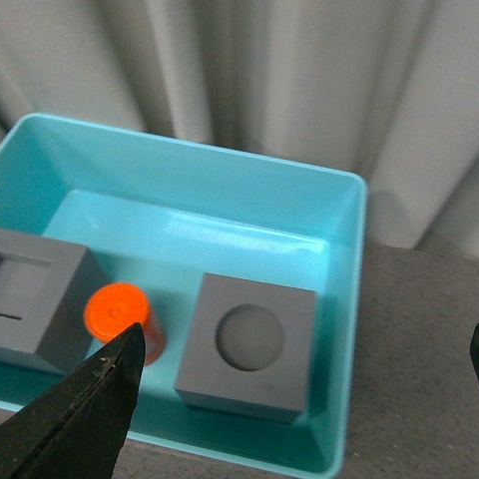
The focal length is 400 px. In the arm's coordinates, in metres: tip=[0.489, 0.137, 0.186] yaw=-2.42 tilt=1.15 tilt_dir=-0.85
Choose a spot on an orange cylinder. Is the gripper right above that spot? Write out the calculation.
Orange cylinder: at (119, 304)
Where the gripper would land: (266, 467)
Offset right in the image ≈ -0.113 m
Offset up in the image ≈ 0.094 m
Image right, in the arm's axes = (cos(yaw), sin(yaw)) = (cos(-2.42), sin(-2.42)) = (-0.751, -0.661)
Image up, in the arm's axes = (-sin(yaw), cos(yaw)) = (0.661, -0.751)
Move = offset right × image right + offset up × image up = -0.113 × (-0.751, -0.661) + 0.094 × (0.661, -0.751) = (0.147, 0.004) m
Target = tip + move = (0.489, 0.137) + (0.147, 0.004) = (0.636, 0.141) m
Distance to move = √(0.147² + 0.004²) = 0.147 m
Lined up (within 0.02 m)? 0.147 ≥ 0.02, so no
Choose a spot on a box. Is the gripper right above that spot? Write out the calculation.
Box: at (168, 210)
Where the gripper would land: (266, 467)
Offset right in the image ≈ -0.112 m
Offset up in the image ≈ 0.244 m
Image right, in the arm's axes = (cos(yaw), sin(yaw)) = (cos(-2.42), sin(-2.42)) = (-0.751, -0.661)
Image up, in the arm's axes = (-sin(yaw), cos(yaw)) = (0.661, -0.751)
Move = offset right × image right + offset up × image up = -0.112 × (-0.751, -0.661) + 0.244 × (0.661, -0.751) = (0.245, -0.109) m
Target = tip + move = (0.489, 0.137) + (0.245, -0.109) = (0.734, 0.028) m
Distance to move = √(0.245² + (-0.109)²) = 0.268 m
Lined up (within 0.02 m)? 0.268 ≥ 0.02, so no
